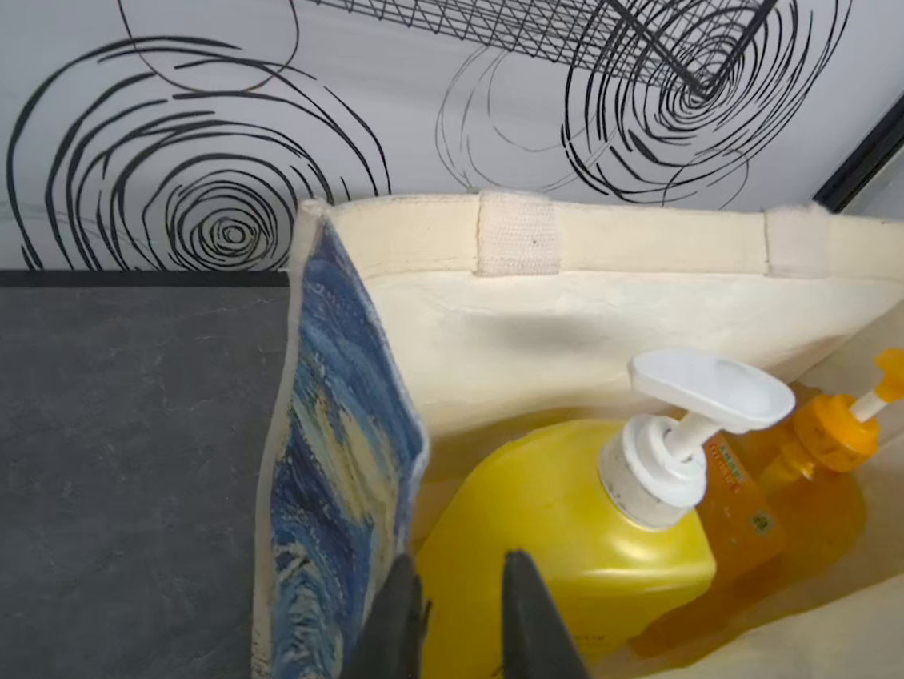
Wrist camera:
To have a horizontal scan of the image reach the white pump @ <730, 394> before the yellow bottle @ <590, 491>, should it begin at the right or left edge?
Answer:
right
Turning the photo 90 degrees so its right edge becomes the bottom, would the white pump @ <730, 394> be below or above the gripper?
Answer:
below
